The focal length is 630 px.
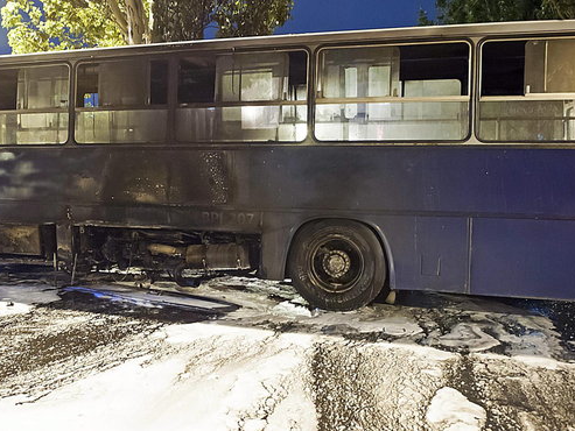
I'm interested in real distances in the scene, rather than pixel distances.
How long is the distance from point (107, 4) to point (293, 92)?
33.2ft

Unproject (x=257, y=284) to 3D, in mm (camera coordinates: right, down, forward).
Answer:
(-414, 937, 8508)

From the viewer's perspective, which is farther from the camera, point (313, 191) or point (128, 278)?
point (128, 278)

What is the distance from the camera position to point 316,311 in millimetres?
6804

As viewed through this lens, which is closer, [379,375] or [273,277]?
[379,375]

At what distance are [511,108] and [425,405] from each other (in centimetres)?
336

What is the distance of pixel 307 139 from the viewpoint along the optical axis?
6641 mm

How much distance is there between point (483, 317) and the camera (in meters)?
6.77

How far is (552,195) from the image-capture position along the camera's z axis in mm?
6143

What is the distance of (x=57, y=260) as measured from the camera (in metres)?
7.56

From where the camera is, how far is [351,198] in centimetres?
655

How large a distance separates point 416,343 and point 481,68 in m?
2.72

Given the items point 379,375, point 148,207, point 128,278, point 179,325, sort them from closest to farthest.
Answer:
point 379,375 → point 179,325 → point 148,207 → point 128,278

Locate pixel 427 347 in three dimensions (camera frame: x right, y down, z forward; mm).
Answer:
(1182, 1128, 5509)

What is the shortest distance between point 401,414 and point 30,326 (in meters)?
3.73

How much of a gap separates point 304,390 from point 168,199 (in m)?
3.43

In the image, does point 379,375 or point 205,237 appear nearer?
point 379,375

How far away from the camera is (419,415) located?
3.89m

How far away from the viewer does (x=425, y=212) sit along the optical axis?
6.40 metres

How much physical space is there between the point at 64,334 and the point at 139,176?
86.8 inches

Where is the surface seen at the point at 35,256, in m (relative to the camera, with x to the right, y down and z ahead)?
(-3.27, 0.54, 7.92)

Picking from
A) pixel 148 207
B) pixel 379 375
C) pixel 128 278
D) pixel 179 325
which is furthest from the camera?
pixel 128 278

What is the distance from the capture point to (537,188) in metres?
6.17
